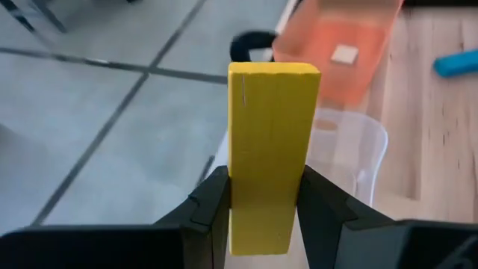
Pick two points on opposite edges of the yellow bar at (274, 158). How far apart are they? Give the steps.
Actual size ~ 2.7 cm
Edges: (228, 158), (305, 158)
Apparent size = 305 - 228 = 77 px
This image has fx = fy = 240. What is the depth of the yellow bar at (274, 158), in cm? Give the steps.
Distance = focal length * actual size / apparent size = 240 * 2.7 / 77 = 8.4 cm
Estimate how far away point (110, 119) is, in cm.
165.7
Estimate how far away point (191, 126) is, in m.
1.466
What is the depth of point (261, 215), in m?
0.100
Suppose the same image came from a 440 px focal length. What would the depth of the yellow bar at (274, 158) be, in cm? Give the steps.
Distance = focal length * actual size / apparent size = 440 * 2.7 / 77 = 15.4 cm
